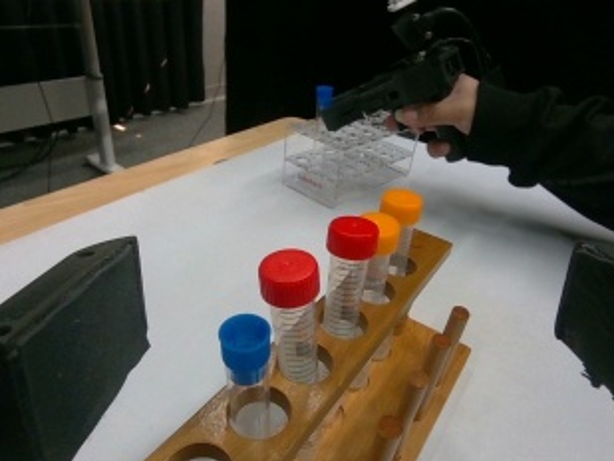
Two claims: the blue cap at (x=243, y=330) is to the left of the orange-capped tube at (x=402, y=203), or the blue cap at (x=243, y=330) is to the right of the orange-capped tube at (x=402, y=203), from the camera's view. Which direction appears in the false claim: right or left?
Right.
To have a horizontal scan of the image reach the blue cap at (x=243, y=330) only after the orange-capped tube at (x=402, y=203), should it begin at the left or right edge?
Right.
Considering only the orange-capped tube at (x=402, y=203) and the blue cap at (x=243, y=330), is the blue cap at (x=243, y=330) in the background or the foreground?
The foreground.
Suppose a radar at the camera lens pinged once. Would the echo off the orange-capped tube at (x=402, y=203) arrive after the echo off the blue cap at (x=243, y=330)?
Yes.
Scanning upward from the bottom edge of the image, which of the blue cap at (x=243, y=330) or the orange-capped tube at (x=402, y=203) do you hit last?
The orange-capped tube.
